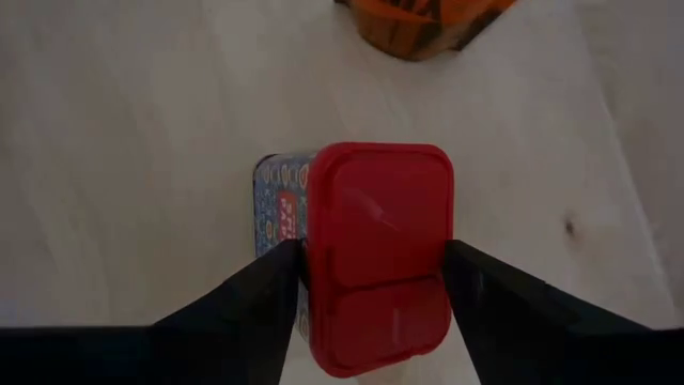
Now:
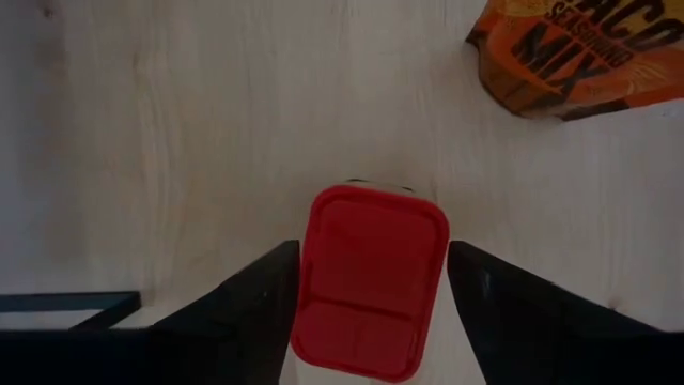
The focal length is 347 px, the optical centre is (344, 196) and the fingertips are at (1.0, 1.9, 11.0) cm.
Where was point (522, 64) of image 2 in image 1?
[383, 2]
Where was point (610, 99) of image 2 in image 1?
[483, 9]
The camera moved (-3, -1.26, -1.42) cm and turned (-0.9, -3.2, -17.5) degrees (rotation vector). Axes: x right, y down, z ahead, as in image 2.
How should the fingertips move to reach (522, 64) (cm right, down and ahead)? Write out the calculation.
Match in image 1: (383, 2)
Lens distortion: small
With the camera's turn undone = (383, 2) rotated by (0.9, 3.2, 17.5) degrees = (462, 17)
Shift in x = 462 − 522 = -60 px
Pixels from centre = 462 − 344 = 118 px
Depth = (focal length × move right − pixels from centre × move ahead) / shift = (347 × (-3) − 118 × (-1.42)) / (-60) = (-1041 − (-167.56)) / (-60) = -873.44 / (-60) = 14.6 cm
Right of the camera = (x − centre x) × depth / focal length = (522 − 344) × 14.6 / 347 = 7.5 cm
Down from the camera = (y − centre y) × depth / focal length = (64 − 196) × 14.6 / 347 = -5.6 cm
Offset = (right, down, depth) − fingertips = (7.5, -5.6, 14.6) − (1.0, 1.9, 11.0) = (6.5, -7.5, 3.6) cm
Between the fingers? no
